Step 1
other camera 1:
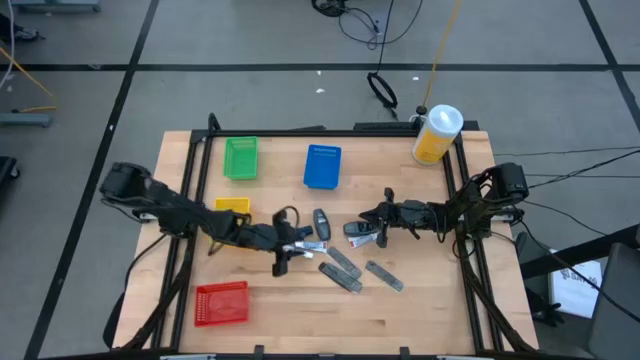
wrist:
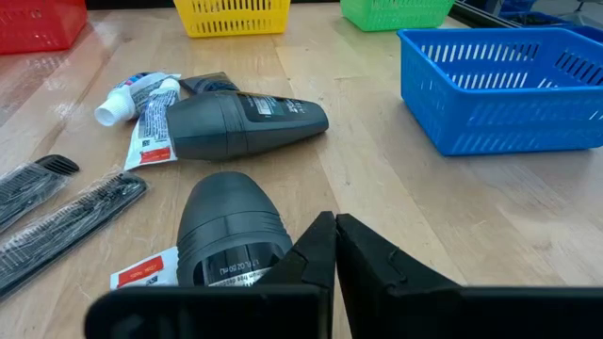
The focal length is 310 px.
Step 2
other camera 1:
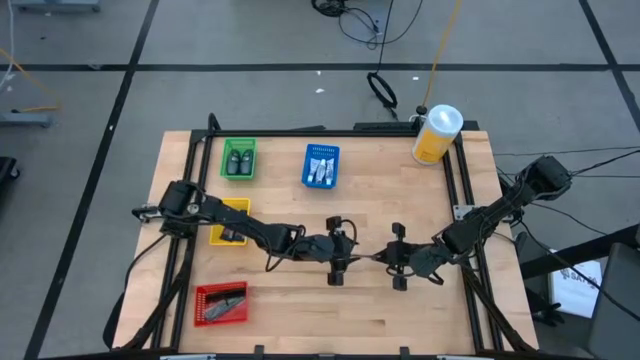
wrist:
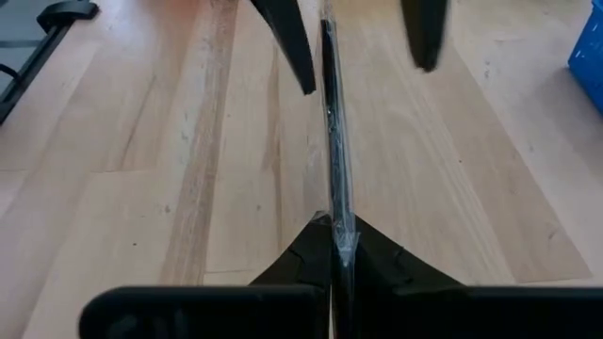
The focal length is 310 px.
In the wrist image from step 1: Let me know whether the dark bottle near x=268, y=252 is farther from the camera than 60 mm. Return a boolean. True
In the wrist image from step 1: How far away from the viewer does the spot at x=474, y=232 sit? The spot at x=474, y=232 sits about 171 mm away.
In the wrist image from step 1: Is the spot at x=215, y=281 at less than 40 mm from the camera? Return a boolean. False
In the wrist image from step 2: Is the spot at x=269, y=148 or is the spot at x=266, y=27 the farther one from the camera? The spot at x=266, y=27 is further away.
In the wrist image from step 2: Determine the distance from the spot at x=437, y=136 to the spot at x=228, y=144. They're about 170 mm apart.
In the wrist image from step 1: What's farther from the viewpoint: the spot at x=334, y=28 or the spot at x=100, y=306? The spot at x=334, y=28 sits farther back.
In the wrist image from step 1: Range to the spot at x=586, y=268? I'd estimate 155 mm.
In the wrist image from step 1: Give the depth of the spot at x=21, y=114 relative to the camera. It's about 255 mm away.
